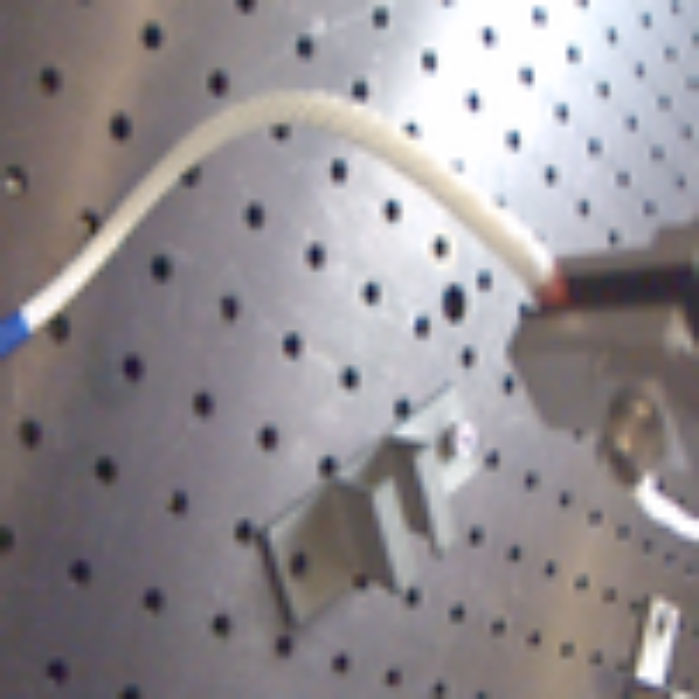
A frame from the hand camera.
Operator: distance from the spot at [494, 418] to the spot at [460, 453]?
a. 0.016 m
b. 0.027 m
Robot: b. 0.027 m
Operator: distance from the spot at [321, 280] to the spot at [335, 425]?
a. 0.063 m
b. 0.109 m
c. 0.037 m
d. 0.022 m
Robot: c. 0.037 m
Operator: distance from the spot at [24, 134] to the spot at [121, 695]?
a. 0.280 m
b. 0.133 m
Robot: b. 0.133 m
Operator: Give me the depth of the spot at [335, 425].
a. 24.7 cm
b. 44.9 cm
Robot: a. 24.7 cm
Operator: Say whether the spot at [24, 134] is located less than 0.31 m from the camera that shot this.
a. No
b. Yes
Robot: b. Yes
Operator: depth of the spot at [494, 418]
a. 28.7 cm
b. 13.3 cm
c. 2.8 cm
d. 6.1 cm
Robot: a. 28.7 cm
